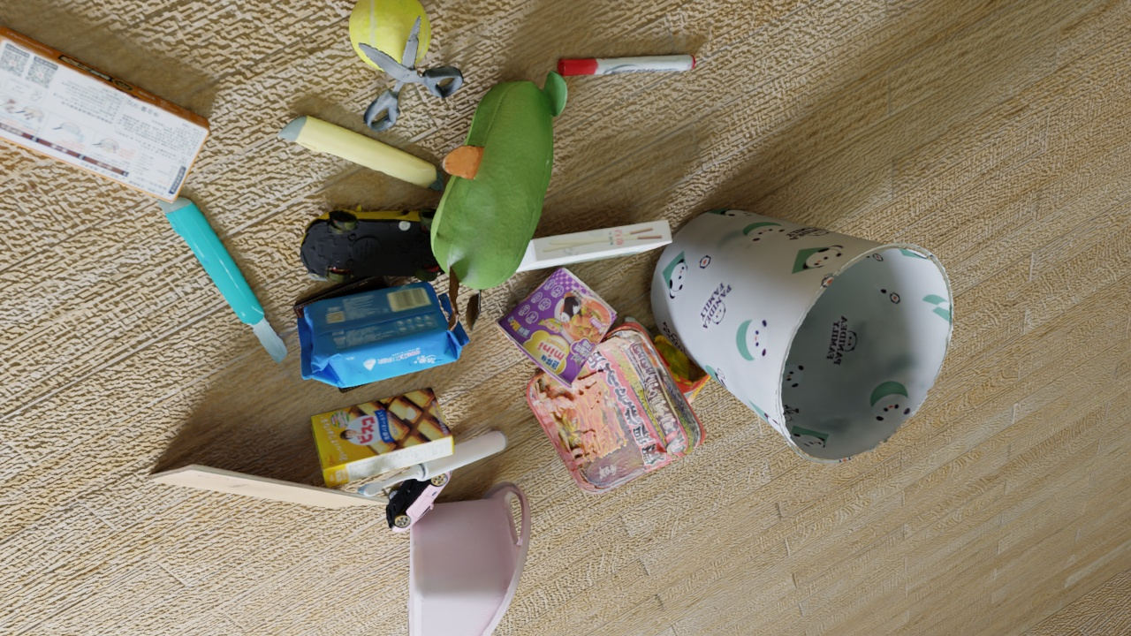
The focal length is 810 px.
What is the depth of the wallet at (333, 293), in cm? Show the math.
Edges: (384, 278), (302, 374)
Real span ≈ 13.2 cm
Span in pixels = sqrt((384 - 302)^2 + (374 - 278)^2) = 126 px
Depth = focal length * real span / span in pixels = 810 * 13.2 / 126 = 84.9 cm
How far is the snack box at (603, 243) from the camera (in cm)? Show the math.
Edges: (523, 256), (671, 232)
Real span ≈ 15.8 cm
Span in pixels = sqrt((671 - 523)^2 + (256 - 232)^2) = 150 px
Depth = focal length * real span / span in pixels = 810 * 15.8 / 150 = 85.3 cm
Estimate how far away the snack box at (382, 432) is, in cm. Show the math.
Edges: (317, 452), (444, 420)
Real span ≈ 14.4 cm
Span in pixels = sqrt((444 - 317)^2 + (452 - 420)^2) = 131 px
Depth = focal length * real span / span in pixels = 810 * 14.4 / 131 = 89.0 cm
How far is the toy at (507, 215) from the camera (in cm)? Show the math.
Edges: (522, 80), (469, 328)
Real span ≈ 23.2 cm
Span in pixels = sqrt((522 - 469)^2 + (328 - 80)^2) = 254 px
Depth = focal length * real span / span in pixels = 810 * 23.2 / 254 = 74.0 cm
